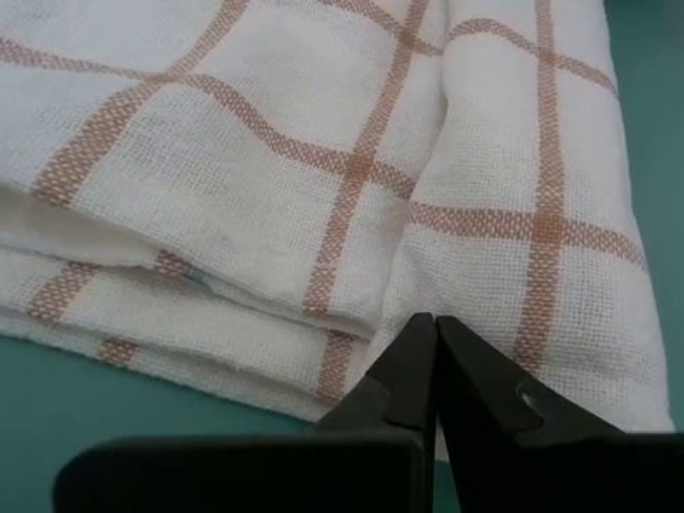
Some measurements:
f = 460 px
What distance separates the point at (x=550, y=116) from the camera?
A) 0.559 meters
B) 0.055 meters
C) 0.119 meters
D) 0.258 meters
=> C
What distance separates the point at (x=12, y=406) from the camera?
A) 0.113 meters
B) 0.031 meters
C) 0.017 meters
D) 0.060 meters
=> A
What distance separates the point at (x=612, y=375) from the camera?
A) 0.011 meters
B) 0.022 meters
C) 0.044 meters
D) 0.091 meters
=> D
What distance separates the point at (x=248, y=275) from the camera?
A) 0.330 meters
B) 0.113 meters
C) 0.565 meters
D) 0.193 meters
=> B
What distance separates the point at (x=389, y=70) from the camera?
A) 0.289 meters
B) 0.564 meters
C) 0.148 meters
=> C
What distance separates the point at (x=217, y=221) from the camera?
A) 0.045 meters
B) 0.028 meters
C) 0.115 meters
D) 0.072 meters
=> C
